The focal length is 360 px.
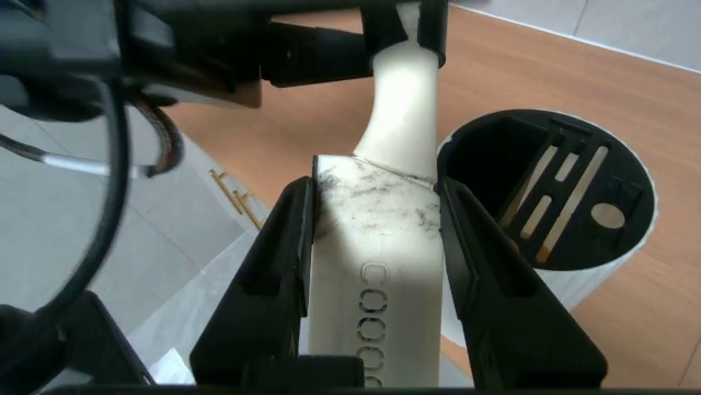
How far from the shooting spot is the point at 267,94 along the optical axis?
2.365 ft

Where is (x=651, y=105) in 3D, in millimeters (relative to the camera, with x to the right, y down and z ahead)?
(465, -140, 538)

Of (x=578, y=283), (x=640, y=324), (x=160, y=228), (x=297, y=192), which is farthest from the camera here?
(x=160, y=228)

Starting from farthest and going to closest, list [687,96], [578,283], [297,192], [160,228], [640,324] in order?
[160,228]
[687,96]
[640,324]
[578,283]
[297,192]

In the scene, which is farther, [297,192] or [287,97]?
[287,97]

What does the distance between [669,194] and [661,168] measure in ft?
0.141

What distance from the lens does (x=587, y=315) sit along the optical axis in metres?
0.380

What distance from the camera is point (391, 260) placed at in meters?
0.118

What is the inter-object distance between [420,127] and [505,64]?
0.642 meters

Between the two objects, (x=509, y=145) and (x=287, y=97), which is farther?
(x=287, y=97)

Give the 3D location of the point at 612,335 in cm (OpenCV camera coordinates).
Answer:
(27.5, 14.3, 36.5)

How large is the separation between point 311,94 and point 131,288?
0.953 meters

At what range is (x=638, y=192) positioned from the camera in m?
0.240

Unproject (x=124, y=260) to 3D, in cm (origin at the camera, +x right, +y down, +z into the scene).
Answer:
(-69.5, 19.7, 110.4)

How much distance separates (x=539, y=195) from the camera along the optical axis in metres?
0.256

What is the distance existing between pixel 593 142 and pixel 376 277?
241 millimetres

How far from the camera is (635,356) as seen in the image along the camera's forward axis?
1.152 feet

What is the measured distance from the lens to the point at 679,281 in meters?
0.389

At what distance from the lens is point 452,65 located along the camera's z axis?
68.3 centimetres

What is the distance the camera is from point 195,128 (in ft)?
2.266

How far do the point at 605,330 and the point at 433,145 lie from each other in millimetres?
369

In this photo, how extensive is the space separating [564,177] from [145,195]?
3.497 feet

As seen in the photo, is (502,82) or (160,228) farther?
(160,228)
